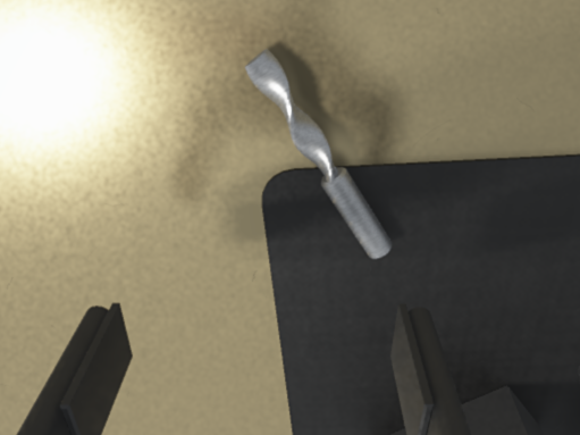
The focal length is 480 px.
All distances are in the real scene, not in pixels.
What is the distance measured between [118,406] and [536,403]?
18.4cm

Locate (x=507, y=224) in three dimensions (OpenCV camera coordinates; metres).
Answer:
(0.072, 0.002, 0.156)

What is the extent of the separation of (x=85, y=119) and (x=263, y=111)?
5.3 centimetres

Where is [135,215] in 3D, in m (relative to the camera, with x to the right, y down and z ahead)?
(-0.051, -0.001, 0.162)

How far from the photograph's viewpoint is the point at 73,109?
0.144 m

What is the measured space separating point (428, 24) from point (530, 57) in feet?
0.100

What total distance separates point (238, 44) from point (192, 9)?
14mm

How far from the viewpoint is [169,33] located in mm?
131

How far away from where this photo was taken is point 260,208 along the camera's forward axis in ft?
0.520

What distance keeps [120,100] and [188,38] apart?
0.092ft

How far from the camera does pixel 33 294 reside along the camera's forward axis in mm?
183

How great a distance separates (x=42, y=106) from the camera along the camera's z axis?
0.471ft

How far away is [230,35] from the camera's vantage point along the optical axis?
0.130 m

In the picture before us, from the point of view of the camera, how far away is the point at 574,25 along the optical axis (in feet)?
0.406

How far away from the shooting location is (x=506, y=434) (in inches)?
7.17

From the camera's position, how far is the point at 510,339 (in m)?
0.183

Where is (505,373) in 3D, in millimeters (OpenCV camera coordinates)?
(89, 65, 193)

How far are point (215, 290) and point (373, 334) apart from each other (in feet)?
0.209
